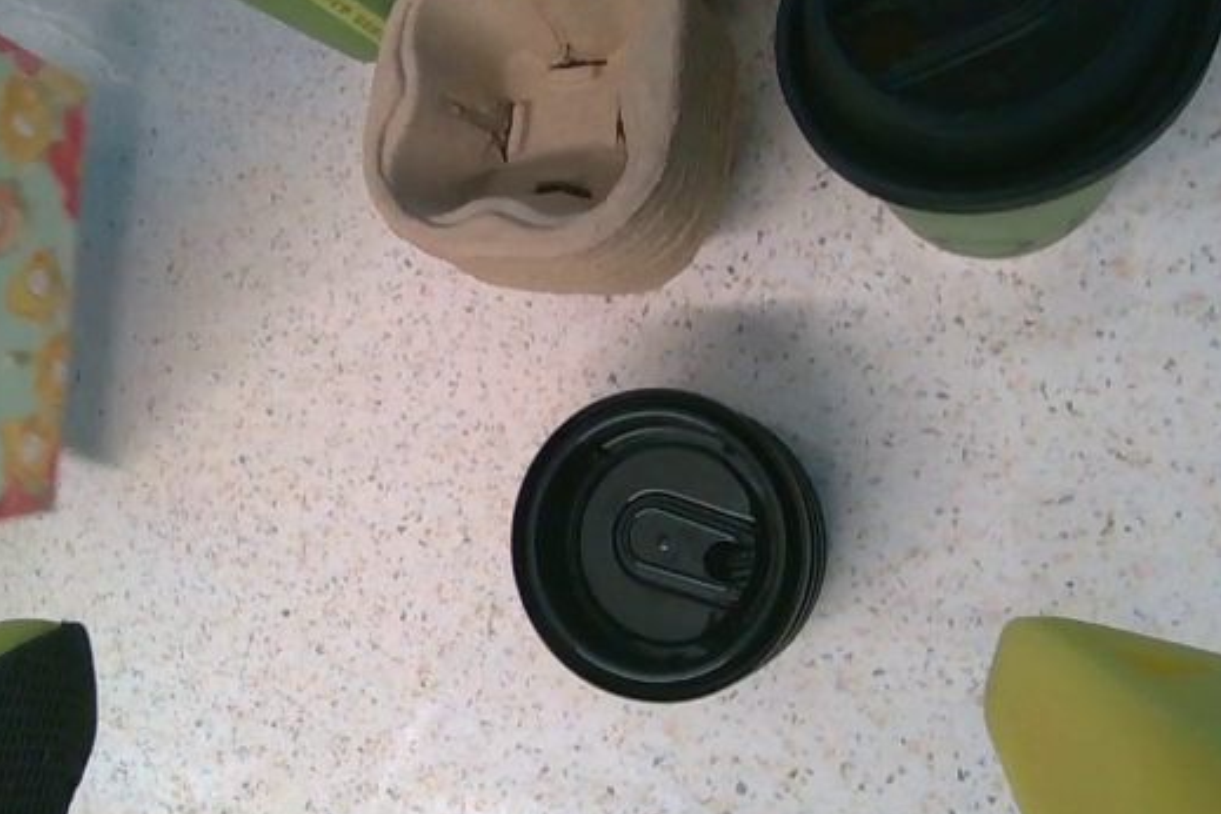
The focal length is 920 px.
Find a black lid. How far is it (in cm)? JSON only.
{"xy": [666, 523], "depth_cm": 28.3}
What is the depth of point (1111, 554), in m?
0.261
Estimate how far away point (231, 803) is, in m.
0.397
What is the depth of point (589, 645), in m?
0.273
